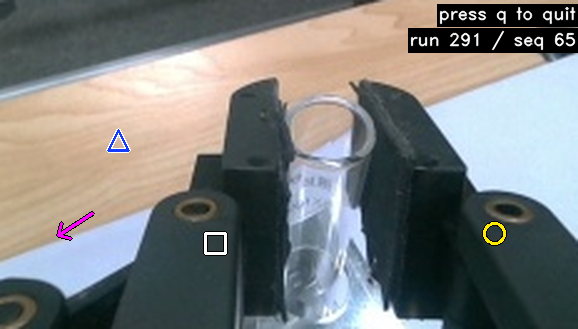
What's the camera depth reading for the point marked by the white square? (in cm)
6.7 cm, roughly.
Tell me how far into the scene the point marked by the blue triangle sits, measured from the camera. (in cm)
26.1 cm.
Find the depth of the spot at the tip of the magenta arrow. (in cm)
Estimated at 22.7 cm.
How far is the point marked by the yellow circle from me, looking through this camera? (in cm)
That's 6.9 cm.
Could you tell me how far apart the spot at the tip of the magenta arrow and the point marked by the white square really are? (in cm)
Just about 18.4 cm.
